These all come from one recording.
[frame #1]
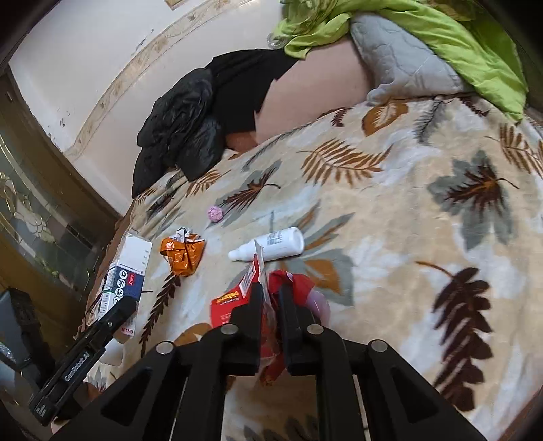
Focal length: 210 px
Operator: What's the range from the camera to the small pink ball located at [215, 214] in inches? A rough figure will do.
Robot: 14 in
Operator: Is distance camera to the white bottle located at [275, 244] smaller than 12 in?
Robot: yep
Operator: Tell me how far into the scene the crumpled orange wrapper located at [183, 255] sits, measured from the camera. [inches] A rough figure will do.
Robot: 11 in
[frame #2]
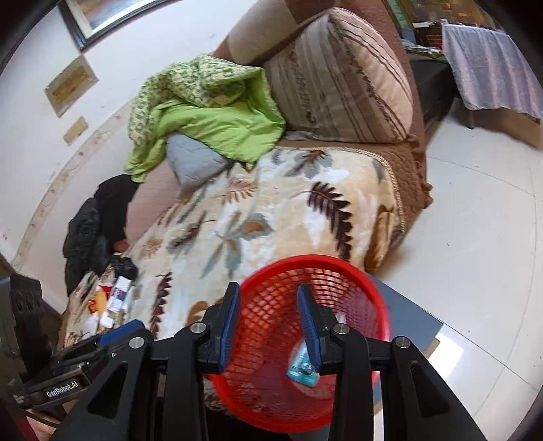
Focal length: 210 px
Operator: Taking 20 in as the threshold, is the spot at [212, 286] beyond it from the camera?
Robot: nope
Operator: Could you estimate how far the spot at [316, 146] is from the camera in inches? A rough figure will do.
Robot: 20 in
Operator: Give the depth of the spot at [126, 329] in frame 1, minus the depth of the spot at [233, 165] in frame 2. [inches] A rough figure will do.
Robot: -22 in
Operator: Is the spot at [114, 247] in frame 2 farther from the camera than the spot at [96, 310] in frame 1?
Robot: yep
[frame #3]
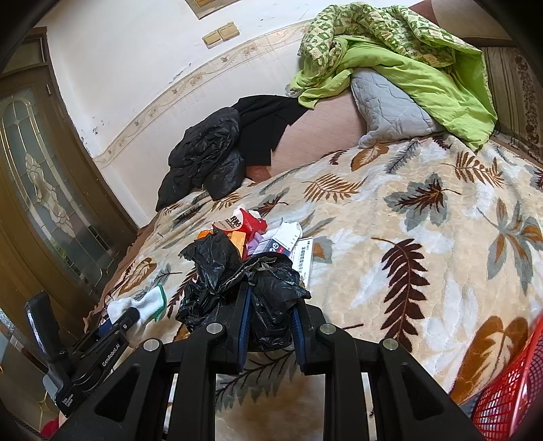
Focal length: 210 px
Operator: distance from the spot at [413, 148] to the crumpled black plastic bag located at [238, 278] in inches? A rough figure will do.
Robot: 22 in
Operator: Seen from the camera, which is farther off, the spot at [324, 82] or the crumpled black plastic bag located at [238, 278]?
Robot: the spot at [324, 82]
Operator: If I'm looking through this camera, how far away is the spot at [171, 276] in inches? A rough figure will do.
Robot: 17 in
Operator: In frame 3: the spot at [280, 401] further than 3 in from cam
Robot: yep
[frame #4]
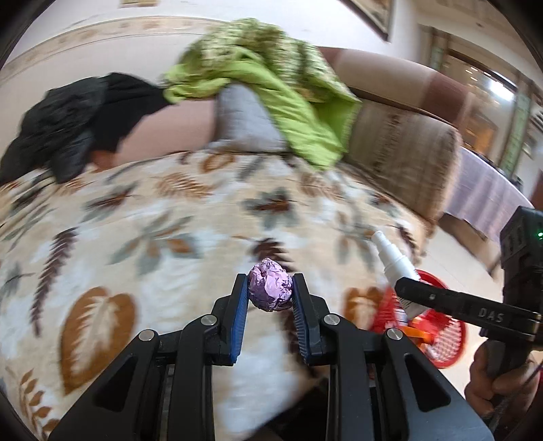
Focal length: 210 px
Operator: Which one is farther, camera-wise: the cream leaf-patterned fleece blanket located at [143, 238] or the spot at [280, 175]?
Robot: the spot at [280, 175]
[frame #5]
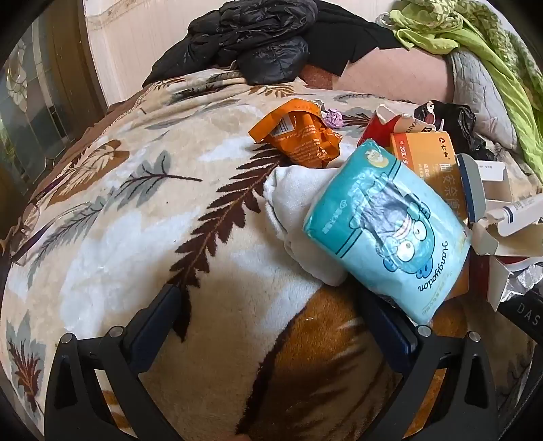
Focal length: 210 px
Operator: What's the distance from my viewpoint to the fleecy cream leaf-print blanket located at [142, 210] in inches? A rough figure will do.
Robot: 6 in
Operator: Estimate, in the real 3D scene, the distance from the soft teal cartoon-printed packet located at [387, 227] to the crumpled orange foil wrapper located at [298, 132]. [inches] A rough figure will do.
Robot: 5 in
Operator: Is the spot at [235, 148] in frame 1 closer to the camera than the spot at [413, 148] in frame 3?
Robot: nope
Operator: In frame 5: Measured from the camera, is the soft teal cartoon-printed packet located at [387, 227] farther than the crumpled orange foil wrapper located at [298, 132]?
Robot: nope
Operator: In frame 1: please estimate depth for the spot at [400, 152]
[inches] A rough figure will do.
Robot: 9 in
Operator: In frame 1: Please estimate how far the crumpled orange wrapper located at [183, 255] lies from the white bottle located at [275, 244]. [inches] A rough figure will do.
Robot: 6 in
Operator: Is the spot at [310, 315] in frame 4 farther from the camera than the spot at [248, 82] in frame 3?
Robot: nope
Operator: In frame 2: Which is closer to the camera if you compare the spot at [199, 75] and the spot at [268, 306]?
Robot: the spot at [268, 306]
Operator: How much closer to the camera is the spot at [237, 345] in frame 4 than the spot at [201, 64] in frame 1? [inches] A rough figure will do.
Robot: 20 in
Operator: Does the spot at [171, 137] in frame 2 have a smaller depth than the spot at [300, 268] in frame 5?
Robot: nope
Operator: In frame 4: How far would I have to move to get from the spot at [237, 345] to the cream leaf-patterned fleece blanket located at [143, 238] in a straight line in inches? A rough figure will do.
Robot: 12 in
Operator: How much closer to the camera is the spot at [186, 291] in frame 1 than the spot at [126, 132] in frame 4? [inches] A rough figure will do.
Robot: 9 in
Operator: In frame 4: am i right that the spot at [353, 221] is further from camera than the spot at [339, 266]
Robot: yep
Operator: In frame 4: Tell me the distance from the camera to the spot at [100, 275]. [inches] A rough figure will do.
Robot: 9 in
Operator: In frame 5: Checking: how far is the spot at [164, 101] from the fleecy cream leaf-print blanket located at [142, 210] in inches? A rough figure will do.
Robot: 14 in
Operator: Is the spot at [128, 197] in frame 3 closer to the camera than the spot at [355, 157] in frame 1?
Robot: nope
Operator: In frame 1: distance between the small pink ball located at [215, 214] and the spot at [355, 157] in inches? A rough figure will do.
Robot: 10 in
